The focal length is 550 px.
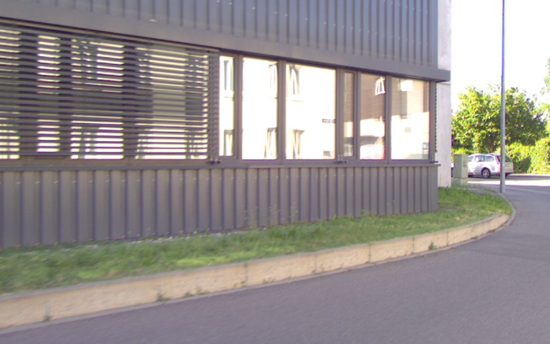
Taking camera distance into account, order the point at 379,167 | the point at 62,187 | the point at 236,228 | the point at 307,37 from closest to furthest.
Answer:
the point at 62,187, the point at 236,228, the point at 307,37, the point at 379,167

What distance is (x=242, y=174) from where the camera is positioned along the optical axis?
318 inches

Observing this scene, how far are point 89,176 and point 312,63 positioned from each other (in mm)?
4015

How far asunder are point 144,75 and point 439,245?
4.84m

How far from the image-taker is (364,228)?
7.86 meters

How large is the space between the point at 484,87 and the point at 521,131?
13.6 feet

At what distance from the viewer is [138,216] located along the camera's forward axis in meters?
7.16

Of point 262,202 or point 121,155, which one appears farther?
point 262,202

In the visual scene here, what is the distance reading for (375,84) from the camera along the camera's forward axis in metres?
12.1

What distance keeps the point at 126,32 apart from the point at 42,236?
8.44 ft

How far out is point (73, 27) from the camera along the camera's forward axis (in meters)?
6.37

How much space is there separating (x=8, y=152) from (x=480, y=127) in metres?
39.6

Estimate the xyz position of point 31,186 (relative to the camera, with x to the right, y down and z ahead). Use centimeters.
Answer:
(-283, 16, 635)

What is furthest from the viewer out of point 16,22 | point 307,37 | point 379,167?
point 379,167

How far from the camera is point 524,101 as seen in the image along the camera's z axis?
4063 cm

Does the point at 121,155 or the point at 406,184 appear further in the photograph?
the point at 406,184

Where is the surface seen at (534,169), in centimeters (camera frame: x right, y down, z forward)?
(1822, -20, 3864)

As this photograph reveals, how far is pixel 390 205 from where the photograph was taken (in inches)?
395

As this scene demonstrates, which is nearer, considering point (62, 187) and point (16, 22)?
point (16, 22)

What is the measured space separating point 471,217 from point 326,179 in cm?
283

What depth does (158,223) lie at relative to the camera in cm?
726

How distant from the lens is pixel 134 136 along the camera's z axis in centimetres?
695

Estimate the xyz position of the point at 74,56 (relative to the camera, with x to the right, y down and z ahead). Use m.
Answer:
(-2.47, -1.38, 6.70)
